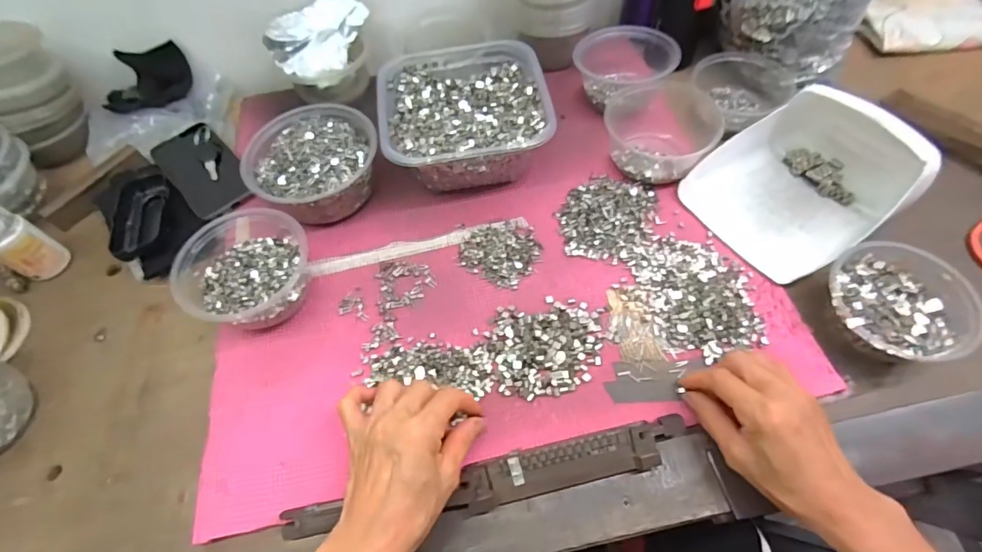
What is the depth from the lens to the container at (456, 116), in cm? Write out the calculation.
Edges: (376, 114), (555, 114)
True span parallel to the image plane: about 20.0 cm
Span in the image = 555 - 376 = 179 px
Focal length: about 470 px
Depth = focal length * true span / span in the image = 470 * 20.0 / 179 = 52.5 cm
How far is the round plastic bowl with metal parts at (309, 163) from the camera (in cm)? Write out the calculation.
Edges: (240, 164), (373, 163)
True span parallel to the image plane: about 14.4 cm
Span in the image = sqrt((373 - 240)^2 + (164 - 163)^2) = 133 px
Depth = focal length * true span / span in the image = 470 * 14.4 / 133 = 50.9 cm
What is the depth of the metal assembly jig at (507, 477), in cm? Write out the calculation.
Edges: (282, 534), (682, 433)
True span parallel to the image plane: about 31.5 cm
Span in the image = sqrt((682 - 282)^2 + (534 - 433)^2) = 413 px
Depth = focal length * true span / span in the image = 470 * 31.5 / 413 = 35.8 cm
